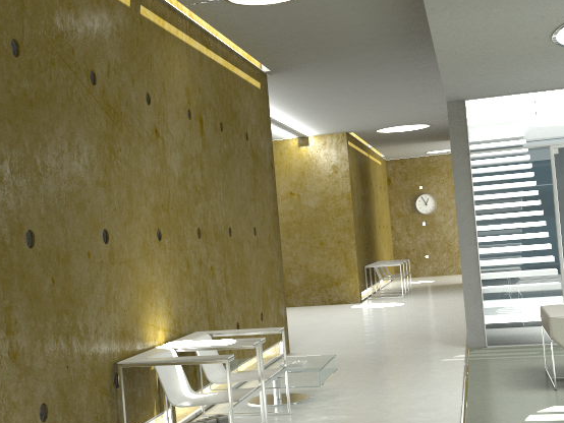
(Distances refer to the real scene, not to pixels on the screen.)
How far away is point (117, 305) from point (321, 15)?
3.68m

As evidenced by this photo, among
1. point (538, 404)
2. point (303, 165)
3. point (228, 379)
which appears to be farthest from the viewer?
point (303, 165)

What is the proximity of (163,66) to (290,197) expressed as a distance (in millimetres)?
10837

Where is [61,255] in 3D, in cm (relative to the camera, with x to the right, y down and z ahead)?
(-122, 25, 493)

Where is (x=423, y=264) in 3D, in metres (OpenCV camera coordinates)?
(3.83, 1.46, 25.07)

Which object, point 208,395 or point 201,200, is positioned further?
point 201,200

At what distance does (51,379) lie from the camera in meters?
4.67

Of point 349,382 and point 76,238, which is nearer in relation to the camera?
point 76,238

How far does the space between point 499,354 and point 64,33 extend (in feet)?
19.5

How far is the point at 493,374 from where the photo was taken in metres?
8.14

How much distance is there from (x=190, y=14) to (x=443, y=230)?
18.0 m

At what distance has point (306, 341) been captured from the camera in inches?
463

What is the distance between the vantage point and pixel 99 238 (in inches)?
215

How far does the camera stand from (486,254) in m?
10.0

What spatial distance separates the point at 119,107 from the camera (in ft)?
19.7

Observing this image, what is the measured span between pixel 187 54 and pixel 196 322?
2.28 metres

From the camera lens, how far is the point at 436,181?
25034 mm

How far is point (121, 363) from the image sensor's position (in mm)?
5482

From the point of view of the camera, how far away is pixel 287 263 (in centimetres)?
1774

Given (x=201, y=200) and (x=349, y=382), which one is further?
(x=349, y=382)

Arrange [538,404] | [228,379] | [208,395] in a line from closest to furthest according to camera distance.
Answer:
[228,379]
[208,395]
[538,404]

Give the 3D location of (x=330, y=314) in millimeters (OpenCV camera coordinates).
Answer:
(812, 1755, 15426)

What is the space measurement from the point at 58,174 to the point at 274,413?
2.90 metres
